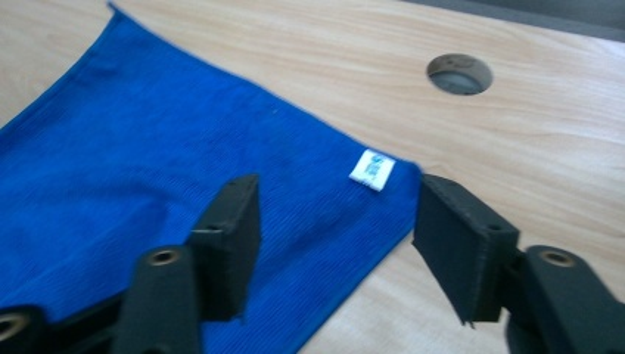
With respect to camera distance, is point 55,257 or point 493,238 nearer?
point 493,238

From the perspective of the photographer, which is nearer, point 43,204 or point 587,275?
point 587,275

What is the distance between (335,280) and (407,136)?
0.366 feet

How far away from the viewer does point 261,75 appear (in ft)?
0.876

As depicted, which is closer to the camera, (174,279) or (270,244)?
(174,279)

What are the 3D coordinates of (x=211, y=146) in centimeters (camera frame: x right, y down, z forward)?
(-7.1, -2.2, 22.6)

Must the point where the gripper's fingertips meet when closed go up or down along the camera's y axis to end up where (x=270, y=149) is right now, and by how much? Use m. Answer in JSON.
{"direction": "up", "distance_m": 0.027}

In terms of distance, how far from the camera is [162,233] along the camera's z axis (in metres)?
0.191

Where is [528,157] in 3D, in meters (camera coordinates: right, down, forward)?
(0.140, -0.013, 0.205)

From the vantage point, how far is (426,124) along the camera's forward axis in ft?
0.740

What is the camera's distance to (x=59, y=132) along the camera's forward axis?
9.74 inches

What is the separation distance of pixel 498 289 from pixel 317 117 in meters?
0.182

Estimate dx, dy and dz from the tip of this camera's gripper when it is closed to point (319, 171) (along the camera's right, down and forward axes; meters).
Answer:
(-0.004, -0.012, 0.091)

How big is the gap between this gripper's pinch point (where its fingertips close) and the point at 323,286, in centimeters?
7.4

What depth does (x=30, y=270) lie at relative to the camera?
186 millimetres

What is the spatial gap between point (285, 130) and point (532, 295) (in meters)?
0.183

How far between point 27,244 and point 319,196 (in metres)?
0.183

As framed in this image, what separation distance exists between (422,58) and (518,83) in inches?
2.92

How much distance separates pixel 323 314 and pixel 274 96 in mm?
162

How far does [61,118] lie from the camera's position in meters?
0.255

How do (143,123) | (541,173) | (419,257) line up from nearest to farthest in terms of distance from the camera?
(419,257) < (541,173) < (143,123)

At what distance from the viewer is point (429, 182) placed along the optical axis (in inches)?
3.79

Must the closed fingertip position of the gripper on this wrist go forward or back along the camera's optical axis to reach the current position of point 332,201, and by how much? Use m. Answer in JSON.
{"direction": "forward", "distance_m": 0.076}

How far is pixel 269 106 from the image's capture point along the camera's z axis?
9.47 inches

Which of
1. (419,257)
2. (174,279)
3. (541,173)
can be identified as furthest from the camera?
(541,173)

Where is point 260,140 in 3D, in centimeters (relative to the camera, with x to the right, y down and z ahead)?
(-3.5, -2.6, 22.3)

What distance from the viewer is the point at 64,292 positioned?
17.1 cm
